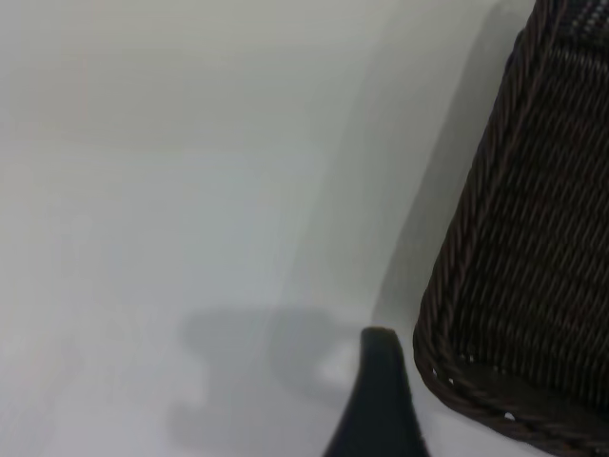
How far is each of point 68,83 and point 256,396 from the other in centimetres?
24.8

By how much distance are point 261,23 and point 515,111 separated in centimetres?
20.5

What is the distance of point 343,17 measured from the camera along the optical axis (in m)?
0.419

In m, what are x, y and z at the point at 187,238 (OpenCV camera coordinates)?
(-0.082, 0.002, 0.390)

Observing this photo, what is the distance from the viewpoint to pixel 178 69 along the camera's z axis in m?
0.409

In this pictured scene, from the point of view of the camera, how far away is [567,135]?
0.387m

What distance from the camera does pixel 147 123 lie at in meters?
0.402

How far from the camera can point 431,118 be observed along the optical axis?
409 mm

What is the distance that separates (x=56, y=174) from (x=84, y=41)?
9.7 centimetres

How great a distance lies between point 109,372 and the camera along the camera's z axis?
375 millimetres

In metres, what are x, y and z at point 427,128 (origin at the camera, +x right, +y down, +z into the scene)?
(0.081, -0.075, 0.407)

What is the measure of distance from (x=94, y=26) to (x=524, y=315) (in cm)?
34.8

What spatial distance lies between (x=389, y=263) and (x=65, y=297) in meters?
0.214

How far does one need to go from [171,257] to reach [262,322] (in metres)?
0.074

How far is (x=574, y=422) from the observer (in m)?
0.296

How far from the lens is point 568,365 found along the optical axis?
1.163 ft

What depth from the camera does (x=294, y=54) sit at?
1.357 ft

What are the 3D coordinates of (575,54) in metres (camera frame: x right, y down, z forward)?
(0.174, -0.119, 0.387)
